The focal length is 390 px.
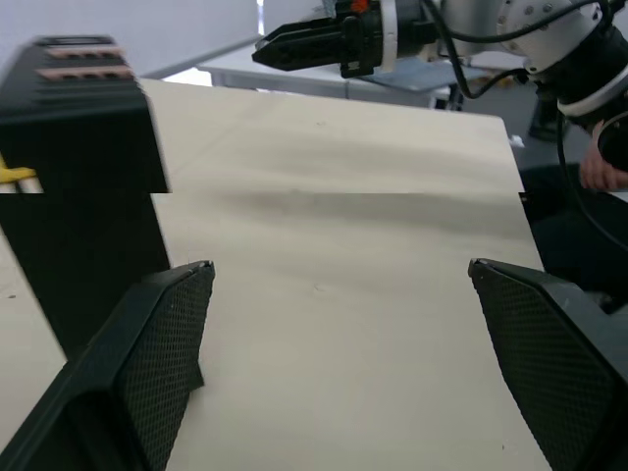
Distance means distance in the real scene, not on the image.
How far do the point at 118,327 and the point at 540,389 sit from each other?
0.254ft

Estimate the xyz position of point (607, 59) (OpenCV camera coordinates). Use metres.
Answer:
(0.231, -0.139, 0.300)

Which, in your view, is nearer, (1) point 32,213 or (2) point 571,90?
(1) point 32,213

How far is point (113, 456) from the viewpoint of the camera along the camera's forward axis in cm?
5.9

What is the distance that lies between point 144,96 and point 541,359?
0.134 m

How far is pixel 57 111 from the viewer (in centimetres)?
11.5

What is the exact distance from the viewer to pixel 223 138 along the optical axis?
546 millimetres

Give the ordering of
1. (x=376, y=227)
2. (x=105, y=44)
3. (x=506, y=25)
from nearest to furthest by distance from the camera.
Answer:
(x=105, y=44) → (x=506, y=25) → (x=376, y=227)

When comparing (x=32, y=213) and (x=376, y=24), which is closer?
(x=32, y=213)

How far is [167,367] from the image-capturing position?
0.071 meters

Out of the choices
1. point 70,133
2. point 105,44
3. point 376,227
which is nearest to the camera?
point 70,133

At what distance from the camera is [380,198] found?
0.416 m

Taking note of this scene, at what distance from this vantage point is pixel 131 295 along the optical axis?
0.238 feet

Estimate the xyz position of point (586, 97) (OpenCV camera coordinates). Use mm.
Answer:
(229, -116, 319)

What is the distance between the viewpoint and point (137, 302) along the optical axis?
0.231ft

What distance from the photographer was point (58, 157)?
0.118 metres

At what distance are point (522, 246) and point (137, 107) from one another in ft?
1.121

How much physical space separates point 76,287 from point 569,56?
0.371 metres

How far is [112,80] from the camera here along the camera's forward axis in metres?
0.142

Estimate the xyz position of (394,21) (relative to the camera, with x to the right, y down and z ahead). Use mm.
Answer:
(66, -173, 309)

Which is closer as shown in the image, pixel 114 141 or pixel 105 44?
pixel 114 141

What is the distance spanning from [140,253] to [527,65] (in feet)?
1.127

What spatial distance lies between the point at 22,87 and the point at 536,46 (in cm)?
34.6
